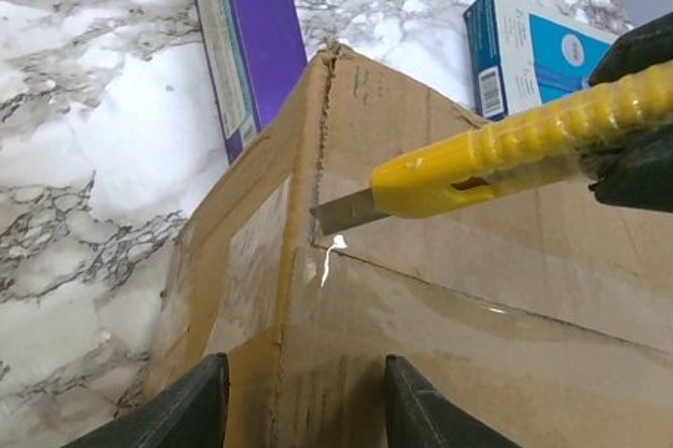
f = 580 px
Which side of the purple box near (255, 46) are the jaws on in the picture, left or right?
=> right
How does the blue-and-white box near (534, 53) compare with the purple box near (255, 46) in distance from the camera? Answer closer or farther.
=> farther
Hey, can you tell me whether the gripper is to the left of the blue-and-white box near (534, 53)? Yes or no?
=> yes
